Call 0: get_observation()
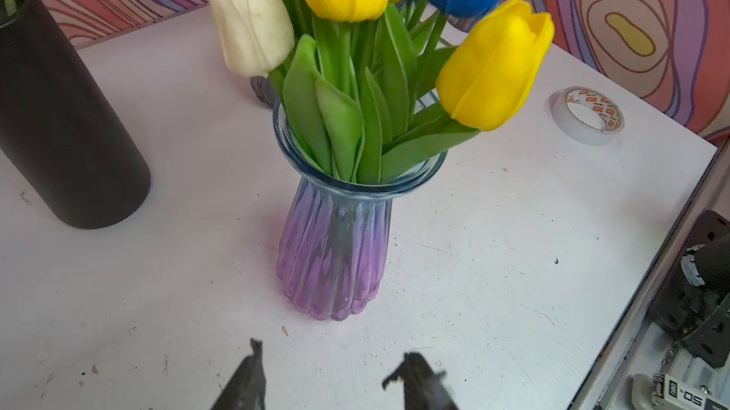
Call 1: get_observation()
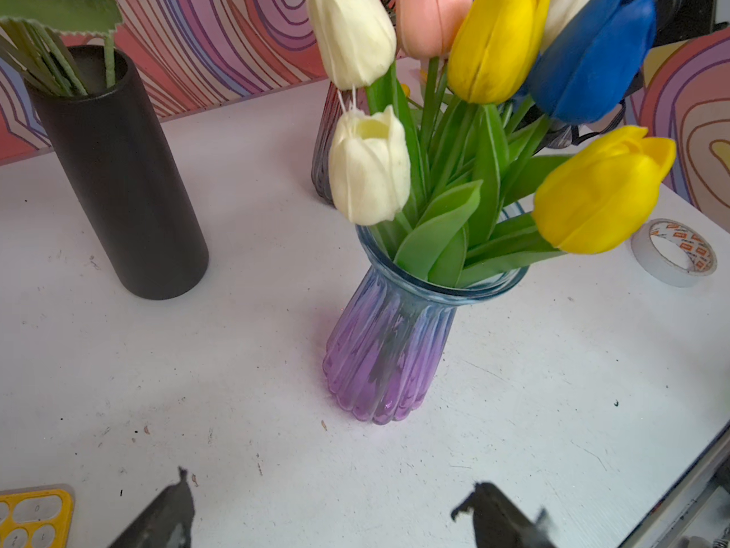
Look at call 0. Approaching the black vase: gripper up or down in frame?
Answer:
up
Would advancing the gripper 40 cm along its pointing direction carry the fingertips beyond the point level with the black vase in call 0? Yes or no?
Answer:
yes
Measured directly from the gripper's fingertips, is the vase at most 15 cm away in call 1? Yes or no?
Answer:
no
